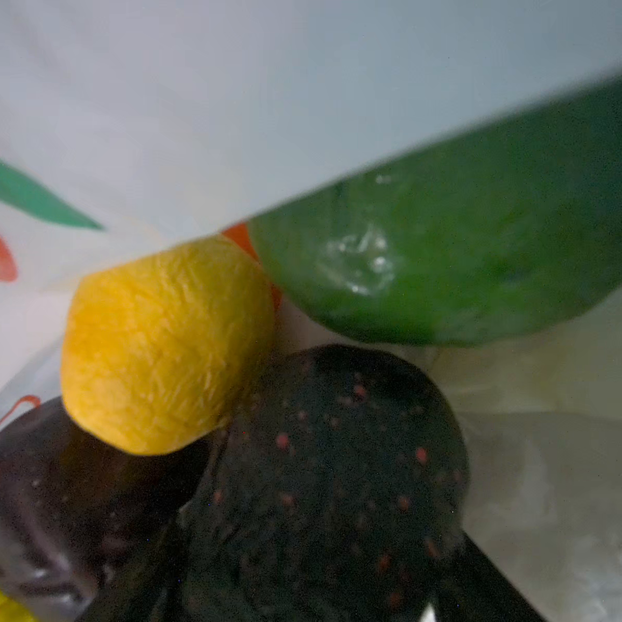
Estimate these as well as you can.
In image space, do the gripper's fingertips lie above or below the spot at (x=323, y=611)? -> In the photo, the gripper's fingertips are above the spot at (x=323, y=611).
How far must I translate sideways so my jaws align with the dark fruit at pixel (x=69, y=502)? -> Probably 5.5 centimeters to the left.
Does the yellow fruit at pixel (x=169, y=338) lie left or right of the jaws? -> For the yellow fruit at pixel (x=169, y=338), it's left.
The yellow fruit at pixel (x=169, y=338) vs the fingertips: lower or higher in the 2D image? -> The yellow fruit at pixel (x=169, y=338) is higher in the 2D image.
